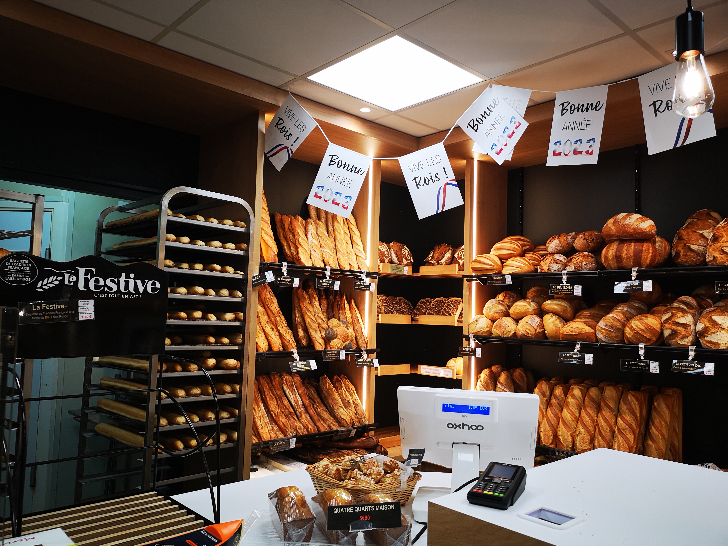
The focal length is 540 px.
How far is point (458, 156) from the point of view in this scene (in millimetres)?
4141

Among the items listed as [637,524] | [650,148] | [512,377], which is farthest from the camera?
[512,377]

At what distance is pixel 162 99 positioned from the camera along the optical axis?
3.22 meters

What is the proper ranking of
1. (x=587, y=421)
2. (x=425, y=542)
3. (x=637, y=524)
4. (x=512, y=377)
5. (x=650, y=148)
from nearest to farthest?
(x=637, y=524) → (x=425, y=542) → (x=650, y=148) → (x=587, y=421) → (x=512, y=377)

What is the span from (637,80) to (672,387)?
186 centimetres

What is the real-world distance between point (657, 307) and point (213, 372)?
2.60m

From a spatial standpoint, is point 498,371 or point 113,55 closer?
point 113,55

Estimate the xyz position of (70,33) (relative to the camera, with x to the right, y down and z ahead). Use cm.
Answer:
(-137, -112, 250)

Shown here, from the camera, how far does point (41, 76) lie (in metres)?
2.93

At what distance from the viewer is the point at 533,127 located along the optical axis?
11.4ft

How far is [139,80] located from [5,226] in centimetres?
158

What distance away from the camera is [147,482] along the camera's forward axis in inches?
104

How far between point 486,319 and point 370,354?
883mm

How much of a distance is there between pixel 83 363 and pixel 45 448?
2.04 ft

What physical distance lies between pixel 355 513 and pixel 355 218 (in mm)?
3102

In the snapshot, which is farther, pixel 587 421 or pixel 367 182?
pixel 367 182

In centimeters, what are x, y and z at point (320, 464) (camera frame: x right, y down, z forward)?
(-13, 59, 166)

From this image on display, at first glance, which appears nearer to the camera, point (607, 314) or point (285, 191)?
point (607, 314)

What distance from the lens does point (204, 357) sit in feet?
9.98

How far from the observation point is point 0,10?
7.54ft

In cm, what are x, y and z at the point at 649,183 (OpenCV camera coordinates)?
(191, -60, 359)

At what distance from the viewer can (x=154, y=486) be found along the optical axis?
156 cm

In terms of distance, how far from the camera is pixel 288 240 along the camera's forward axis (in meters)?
3.75
